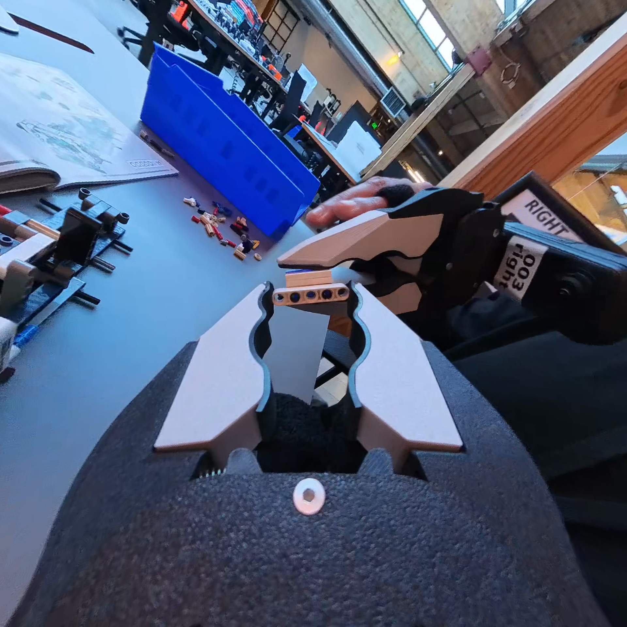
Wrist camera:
* **farther from lens, the spot at pixel <331, 551> or the spot at pixel <534, 213>:** The spot at pixel <534, 213>
* **the spot at pixel <164, 595> observed depth:** 3.9 cm
* **distance from the spot at pixel <331, 551> to the spot at pixel <350, 398>:** 3.6 cm
* **camera-to-spot at pixel <73, 158> distance:** 26.6 cm
* **direct distance the spot at pixel <73, 158>–the spot at pixel <534, 213>:** 72.5 cm
* **true distance the spot at pixel <568, 266> to the spot at pixel <230, 422>:** 18.3 cm
